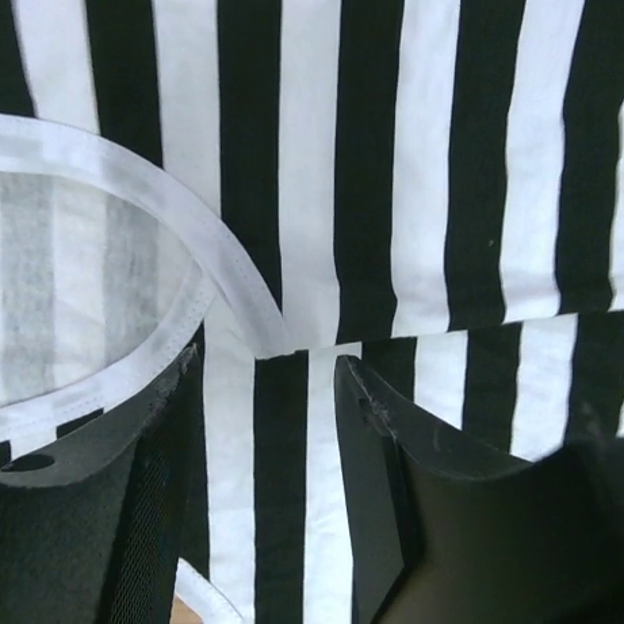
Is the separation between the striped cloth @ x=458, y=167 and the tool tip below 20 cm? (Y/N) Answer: Y.
